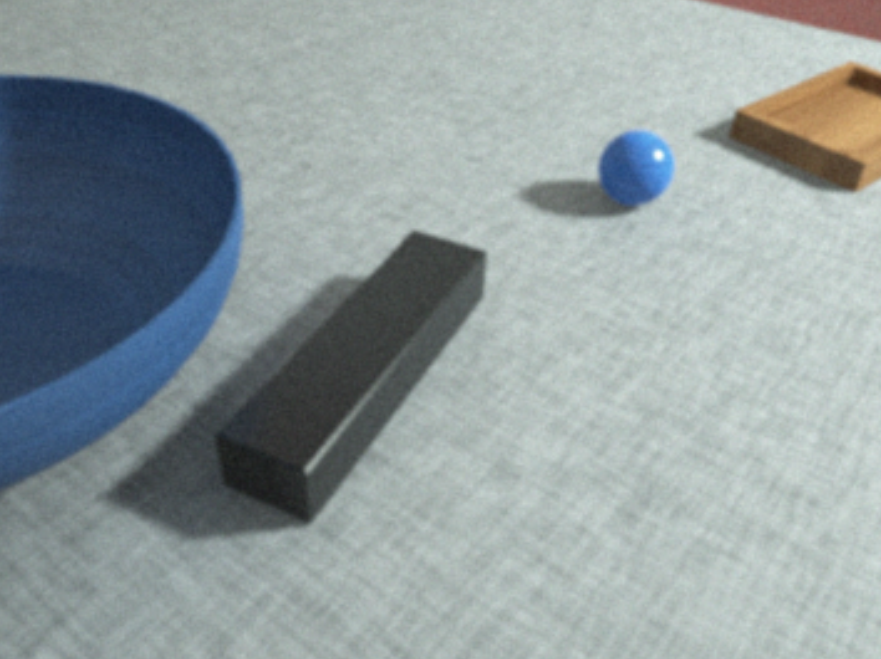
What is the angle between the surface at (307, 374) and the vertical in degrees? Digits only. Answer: 90
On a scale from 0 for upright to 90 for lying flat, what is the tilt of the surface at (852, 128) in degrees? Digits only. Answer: 90
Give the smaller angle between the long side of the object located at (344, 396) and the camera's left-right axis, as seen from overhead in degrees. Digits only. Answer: 64
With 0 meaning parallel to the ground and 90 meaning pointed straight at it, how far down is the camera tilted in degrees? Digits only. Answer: 39
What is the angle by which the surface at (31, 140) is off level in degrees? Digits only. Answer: 62
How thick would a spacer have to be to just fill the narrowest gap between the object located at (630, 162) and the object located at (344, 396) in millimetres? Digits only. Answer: 79
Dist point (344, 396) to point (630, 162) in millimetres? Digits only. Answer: 164
